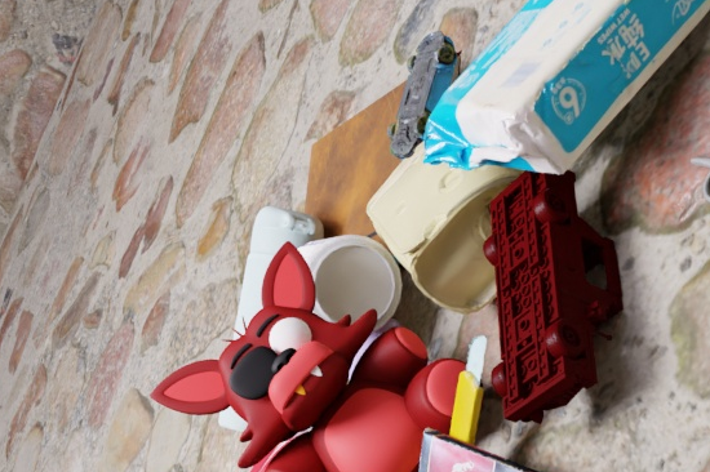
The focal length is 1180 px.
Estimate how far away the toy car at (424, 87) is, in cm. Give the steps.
Edges: (449, 36), (390, 152)
Actual span parallel to the image plane ≈ 10.4 cm
Apparent span = √((449 - 390)² + (152 - 36)²) = 130 px
Distance = focal length × actual span / apparent span = 1180 × 10.4 / 130 = 94.4 cm
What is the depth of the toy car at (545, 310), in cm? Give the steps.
Edges: (522, 173), (540, 419)
Actual span parallel to the image plane ≈ 15.5 cm
Apparent span = √((540 - 522)² + (419 - 173)²) = 247 px
Distance = focal length × actual span / apparent span = 1180 × 15.5 / 247 = 74.0 cm
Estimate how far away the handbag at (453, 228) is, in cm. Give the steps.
Edges: (489, 165), (451, 311)
Actual span parallel to the image plane ≈ 11.0 cm
Apparent span = √((489 - 451)² + (311 - 165)²) = 151 px
Distance = focal length × actual span / apparent span = 1180 × 11.0 / 151 = 86.0 cm
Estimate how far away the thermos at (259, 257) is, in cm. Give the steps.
Edges: (303, 213), (218, 423)
Actual span parallel to the image plane ≈ 20.7 cm
Apparent span = √((303 - 218)² + (423 - 213)²) = 227 px
Distance = focal length × actual span / apparent span = 1180 × 20.7 / 227 = 107.6 cm
